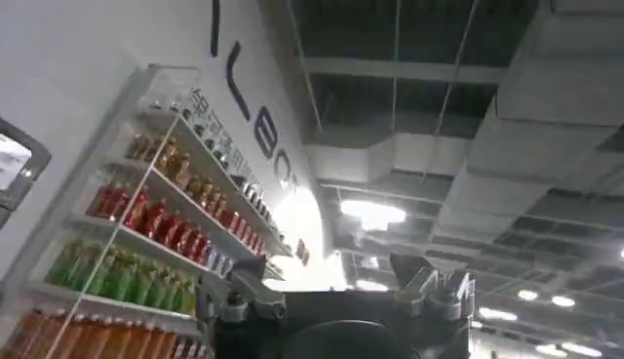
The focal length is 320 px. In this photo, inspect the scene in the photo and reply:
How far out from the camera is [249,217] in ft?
10.11

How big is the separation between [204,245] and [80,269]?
0.97 m

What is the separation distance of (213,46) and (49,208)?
1735mm

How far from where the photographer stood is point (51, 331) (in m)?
1.30

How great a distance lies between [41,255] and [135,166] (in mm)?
538

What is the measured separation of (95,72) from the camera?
5.341 ft

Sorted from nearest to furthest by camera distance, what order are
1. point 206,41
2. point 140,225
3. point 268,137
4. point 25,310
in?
point 25,310 → point 140,225 → point 206,41 → point 268,137

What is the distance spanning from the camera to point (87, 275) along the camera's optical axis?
141.2cm

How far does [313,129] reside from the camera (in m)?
5.35

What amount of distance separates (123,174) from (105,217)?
24.7 centimetres

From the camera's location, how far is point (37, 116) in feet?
4.56

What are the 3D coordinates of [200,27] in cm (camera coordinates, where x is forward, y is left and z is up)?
(243.0, 87.6, 119.6)

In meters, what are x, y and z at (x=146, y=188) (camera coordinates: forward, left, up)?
(1.787, 0.941, -0.016)

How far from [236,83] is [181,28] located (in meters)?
0.82

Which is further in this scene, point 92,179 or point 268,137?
point 268,137

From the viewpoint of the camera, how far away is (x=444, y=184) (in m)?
5.54

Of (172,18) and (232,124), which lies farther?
(232,124)

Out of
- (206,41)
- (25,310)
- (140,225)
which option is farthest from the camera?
(206,41)

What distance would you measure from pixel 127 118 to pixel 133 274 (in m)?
0.84

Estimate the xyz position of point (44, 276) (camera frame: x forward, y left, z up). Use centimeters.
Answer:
(141.6, 120.4, -40.1)

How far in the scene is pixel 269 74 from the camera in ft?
12.28

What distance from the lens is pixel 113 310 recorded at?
64.73 inches

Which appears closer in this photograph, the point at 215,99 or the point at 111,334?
the point at 111,334
